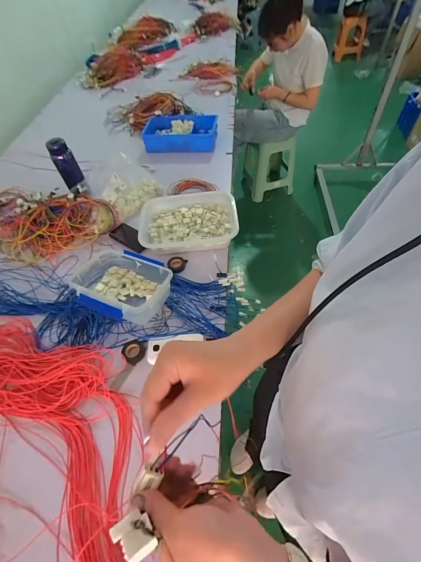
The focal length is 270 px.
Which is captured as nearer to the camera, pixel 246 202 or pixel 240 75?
pixel 240 75

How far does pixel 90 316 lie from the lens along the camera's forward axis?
75.1cm

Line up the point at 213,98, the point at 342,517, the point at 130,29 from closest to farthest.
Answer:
1. the point at 342,517
2. the point at 213,98
3. the point at 130,29

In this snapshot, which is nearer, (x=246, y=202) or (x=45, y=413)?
(x=45, y=413)

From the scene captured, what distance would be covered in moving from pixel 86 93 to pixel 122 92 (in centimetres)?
23.6

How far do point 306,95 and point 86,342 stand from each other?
168.2 cm

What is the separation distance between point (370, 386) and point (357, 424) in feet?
0.103

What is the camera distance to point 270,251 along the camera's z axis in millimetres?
1865

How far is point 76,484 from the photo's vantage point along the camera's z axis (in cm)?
54.6

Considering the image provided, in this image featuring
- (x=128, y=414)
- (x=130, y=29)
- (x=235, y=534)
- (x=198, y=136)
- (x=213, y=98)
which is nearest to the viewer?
(x=235, y=534)

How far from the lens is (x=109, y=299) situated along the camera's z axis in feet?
2.318

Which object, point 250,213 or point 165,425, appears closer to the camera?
point 165,425

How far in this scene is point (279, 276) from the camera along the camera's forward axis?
1.772 metres

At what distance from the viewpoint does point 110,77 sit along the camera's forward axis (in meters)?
1.673

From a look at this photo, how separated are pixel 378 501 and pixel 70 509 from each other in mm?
575

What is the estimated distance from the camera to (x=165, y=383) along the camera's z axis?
0.239 m

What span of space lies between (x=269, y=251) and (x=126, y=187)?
1141 mm

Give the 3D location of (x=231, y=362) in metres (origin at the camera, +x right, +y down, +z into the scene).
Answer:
(0.021, 0.080, 0.263)

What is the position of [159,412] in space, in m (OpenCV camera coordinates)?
(-0.044, 0.113, 0.229)

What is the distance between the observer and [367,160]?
1973mm

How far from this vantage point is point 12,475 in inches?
22.17

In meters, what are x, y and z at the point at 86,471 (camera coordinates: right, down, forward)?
(-0.261, 0.399, 0.562)

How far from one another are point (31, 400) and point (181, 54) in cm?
231.2
